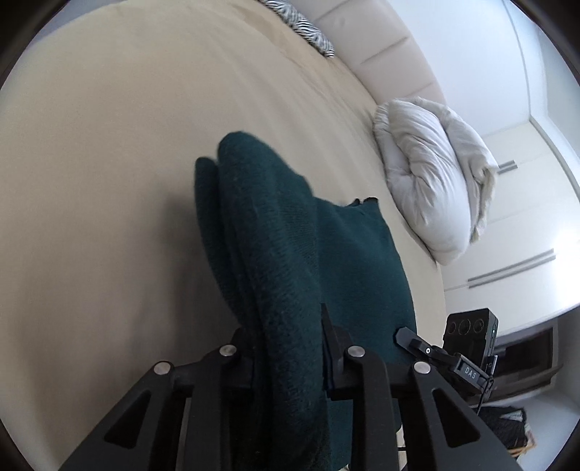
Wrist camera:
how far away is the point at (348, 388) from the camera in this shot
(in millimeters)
It's roughly 63 millimeters from the lens.
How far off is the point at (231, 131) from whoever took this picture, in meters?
Estimated at 0.177 meters.
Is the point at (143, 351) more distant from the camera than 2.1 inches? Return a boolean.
true
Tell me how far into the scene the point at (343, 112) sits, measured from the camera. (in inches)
Approximately 20.7 inches.
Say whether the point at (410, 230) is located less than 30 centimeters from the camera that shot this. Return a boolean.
false
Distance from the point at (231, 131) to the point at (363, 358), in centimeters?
Approximately 19.7 centimeters.
